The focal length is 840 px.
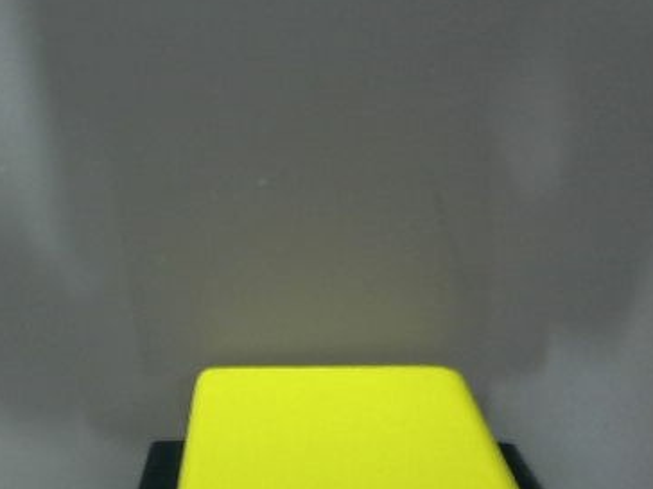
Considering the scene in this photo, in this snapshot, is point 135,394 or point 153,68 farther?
point 135,394

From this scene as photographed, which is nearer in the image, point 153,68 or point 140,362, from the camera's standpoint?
point 153,68

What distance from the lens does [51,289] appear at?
6.33 inches

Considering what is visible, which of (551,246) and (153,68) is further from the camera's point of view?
(551,246)

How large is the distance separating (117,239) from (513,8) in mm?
84

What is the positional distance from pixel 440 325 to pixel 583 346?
0.099 feet

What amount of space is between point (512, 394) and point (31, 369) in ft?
0.324

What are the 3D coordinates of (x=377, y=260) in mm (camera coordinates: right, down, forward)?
(10, 3, 165)

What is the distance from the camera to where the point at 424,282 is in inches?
6.61

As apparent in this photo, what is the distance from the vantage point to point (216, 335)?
6.60 inches

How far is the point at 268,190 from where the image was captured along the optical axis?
158 millimetres

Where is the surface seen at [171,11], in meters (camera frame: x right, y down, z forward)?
(-0.027, -0.041, 0.144)

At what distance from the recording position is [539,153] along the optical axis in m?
0.160

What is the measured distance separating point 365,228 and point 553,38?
48 millimetres

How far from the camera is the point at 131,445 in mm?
175

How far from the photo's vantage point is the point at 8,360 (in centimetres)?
16.5

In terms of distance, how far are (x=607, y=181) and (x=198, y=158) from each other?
78 mm

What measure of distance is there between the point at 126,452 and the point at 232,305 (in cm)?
4.1

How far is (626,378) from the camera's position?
0.180 m

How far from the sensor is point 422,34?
0.492 feet

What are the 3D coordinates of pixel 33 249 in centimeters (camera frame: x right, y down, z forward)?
(-5.6, 0.1, 15.8)
